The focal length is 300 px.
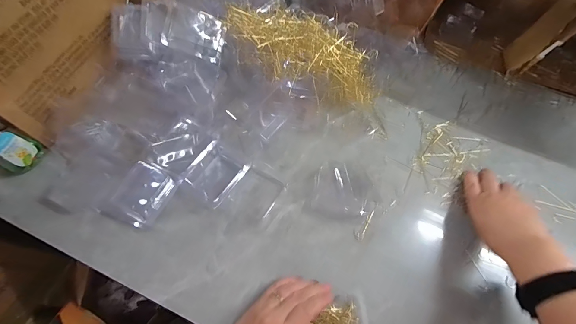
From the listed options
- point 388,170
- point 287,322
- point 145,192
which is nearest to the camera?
point 287,322

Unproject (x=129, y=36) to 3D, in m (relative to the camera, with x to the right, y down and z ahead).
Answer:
(-0.275, -0.217, 0.513)

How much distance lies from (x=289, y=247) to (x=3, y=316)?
0.630 metres

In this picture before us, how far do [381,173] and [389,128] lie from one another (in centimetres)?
8.4

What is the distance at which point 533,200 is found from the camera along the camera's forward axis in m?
0.454

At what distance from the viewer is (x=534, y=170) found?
1.573ft

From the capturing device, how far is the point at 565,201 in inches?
18.05

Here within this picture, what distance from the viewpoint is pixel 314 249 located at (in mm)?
412

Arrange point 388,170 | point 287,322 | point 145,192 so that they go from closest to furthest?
point 287,322, point 145,192, point 388,170

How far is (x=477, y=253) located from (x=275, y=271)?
28.3cm

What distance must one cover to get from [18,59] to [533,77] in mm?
851

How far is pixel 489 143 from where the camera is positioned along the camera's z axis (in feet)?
1.623

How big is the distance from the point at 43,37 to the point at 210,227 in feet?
1.147

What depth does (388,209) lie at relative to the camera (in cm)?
44.2

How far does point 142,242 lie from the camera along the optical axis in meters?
0.407

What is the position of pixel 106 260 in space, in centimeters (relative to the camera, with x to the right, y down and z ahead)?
(-24.0, 13.0, 39.2)

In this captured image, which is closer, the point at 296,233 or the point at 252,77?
the point at 296,233

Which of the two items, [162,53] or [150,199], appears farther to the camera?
[162,53]

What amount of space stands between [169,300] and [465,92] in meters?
0.591

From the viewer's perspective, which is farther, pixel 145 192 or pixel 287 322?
pixel 145 192

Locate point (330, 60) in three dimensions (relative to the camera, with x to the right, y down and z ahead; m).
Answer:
(0.064, -0.155, 0.451)

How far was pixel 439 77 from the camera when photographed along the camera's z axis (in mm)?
559

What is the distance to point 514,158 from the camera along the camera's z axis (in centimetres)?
48.8
